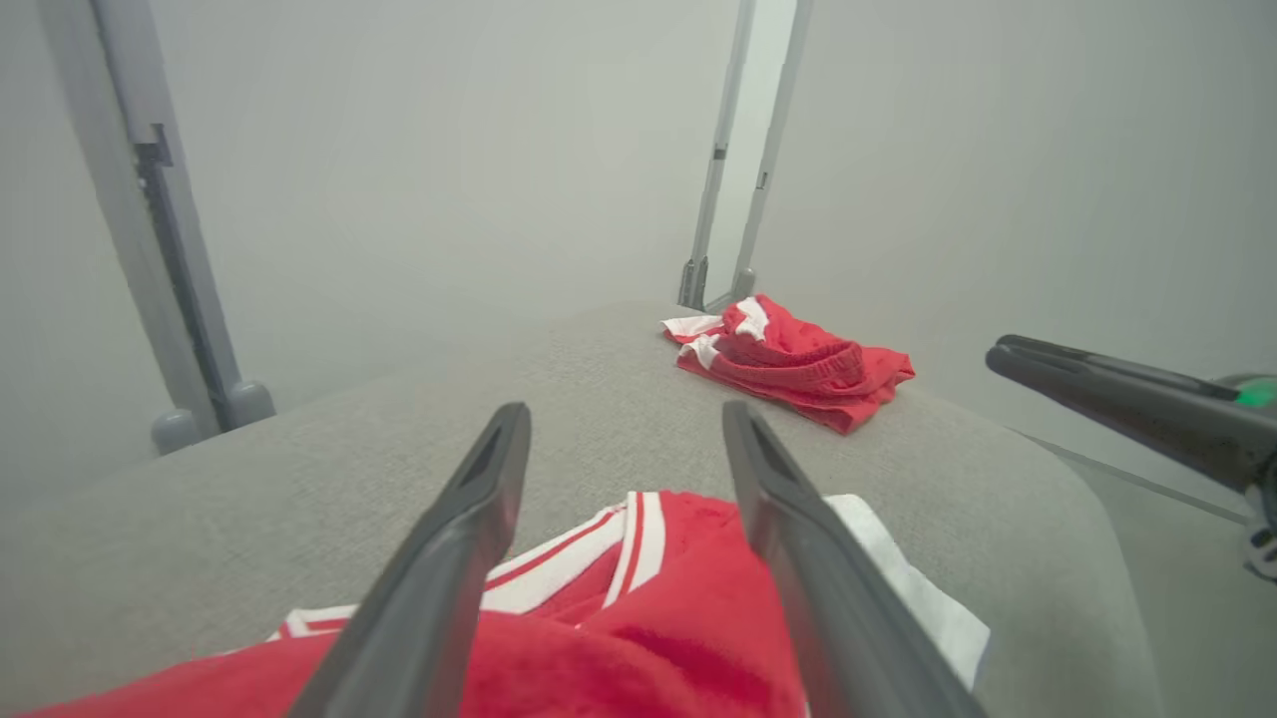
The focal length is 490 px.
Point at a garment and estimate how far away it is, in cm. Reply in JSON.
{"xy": [760, 350], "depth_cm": 37.0}
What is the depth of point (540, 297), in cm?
85.9
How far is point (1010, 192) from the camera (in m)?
0.81
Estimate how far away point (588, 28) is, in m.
0.71
